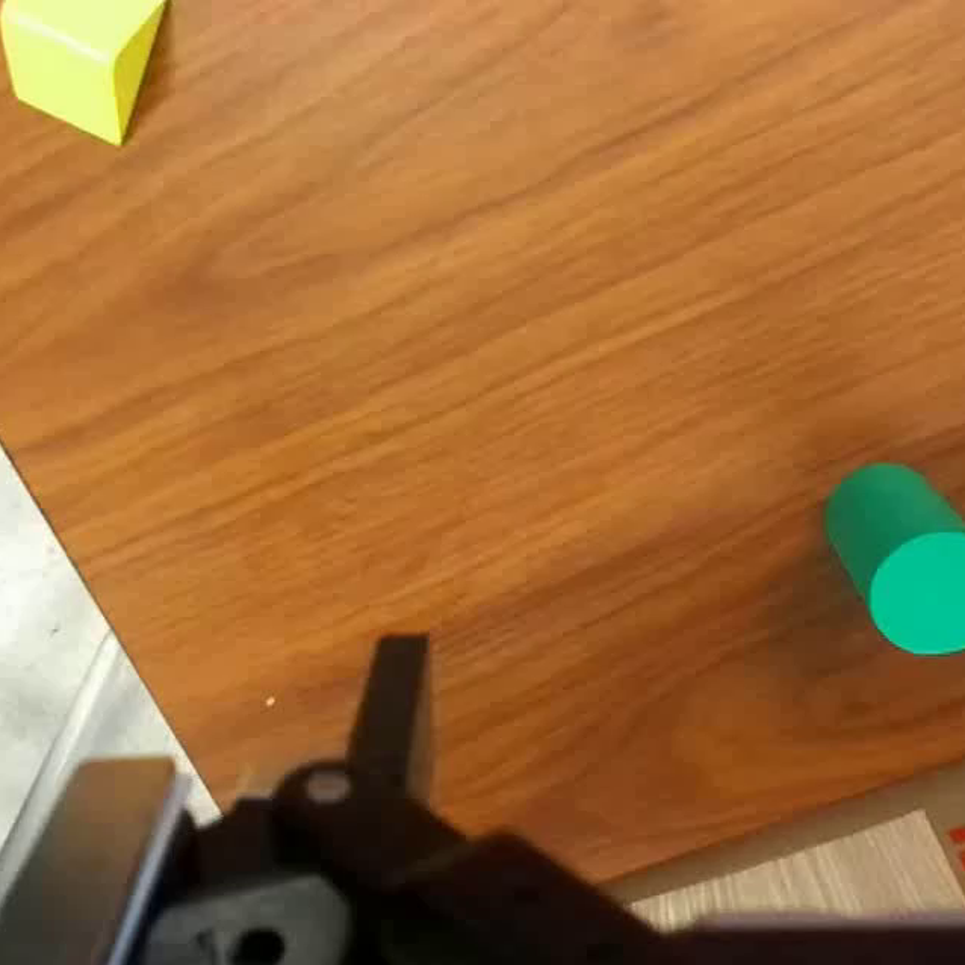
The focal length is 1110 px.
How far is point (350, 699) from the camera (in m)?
0.334
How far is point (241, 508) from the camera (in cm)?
31.8
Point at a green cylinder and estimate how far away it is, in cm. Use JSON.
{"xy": [923, 564], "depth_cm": 25.2}
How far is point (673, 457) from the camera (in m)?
0.303
